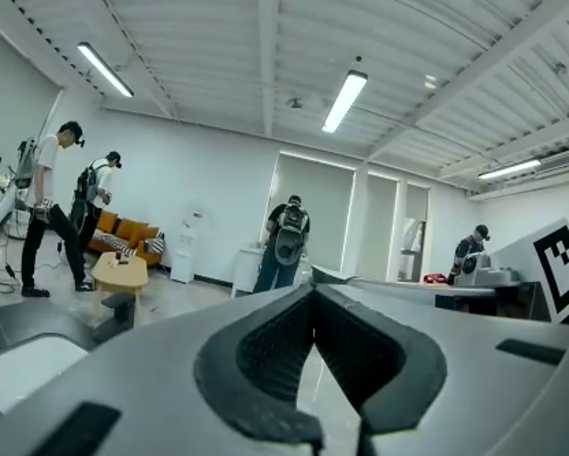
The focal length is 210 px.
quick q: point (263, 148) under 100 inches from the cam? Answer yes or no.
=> no
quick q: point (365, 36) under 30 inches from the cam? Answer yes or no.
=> no
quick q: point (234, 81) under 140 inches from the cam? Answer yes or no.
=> yes
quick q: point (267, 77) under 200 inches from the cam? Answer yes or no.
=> yes
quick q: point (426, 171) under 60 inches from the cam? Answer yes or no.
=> no
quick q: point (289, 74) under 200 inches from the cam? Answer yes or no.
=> yes
